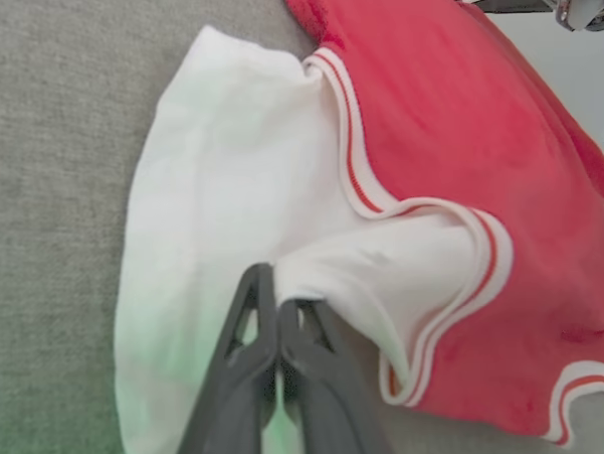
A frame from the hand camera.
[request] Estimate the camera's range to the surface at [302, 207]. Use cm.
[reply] About 14.5cm.
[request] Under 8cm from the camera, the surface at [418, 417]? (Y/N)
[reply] N.
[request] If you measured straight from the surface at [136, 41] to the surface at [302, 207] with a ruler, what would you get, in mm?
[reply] About 69mm.
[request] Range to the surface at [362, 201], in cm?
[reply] About 16.4cm.
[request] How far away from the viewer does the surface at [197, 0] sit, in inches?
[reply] About 6.6in.
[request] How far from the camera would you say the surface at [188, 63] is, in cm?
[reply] About 14.0cm.
